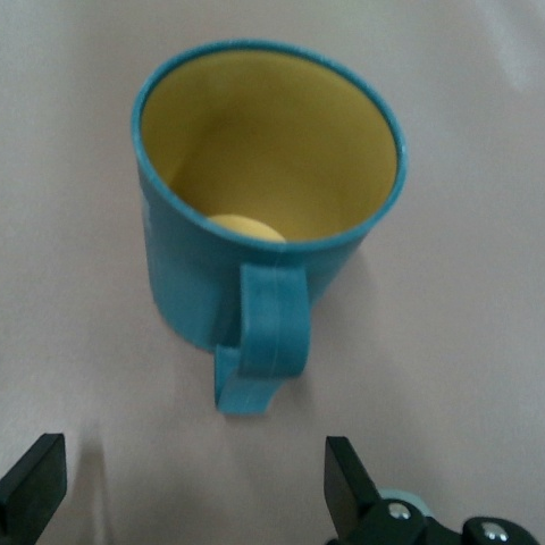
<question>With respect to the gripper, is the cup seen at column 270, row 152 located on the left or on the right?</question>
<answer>right</answer>
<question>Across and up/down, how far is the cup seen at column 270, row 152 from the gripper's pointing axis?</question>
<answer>right: 29 mm / up: 111 mm</answer>
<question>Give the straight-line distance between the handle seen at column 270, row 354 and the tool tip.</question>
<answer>71 mm</answer>
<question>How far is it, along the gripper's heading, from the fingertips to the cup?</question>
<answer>25 mm</answer>
